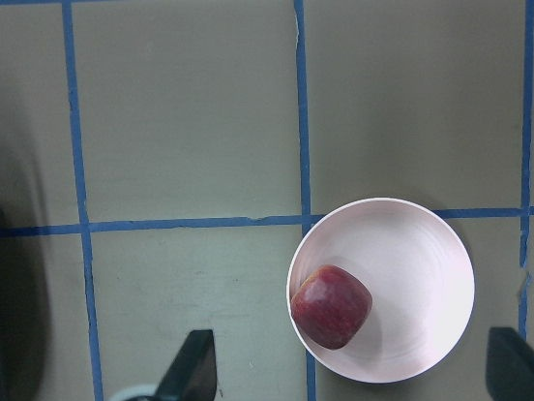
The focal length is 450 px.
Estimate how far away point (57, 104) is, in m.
0.472
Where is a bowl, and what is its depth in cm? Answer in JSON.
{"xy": [407, 256], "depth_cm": 49.2}
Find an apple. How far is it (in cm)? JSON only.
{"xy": [332, 302], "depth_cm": 42.2}
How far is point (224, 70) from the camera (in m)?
0.473
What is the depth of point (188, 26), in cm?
46.7
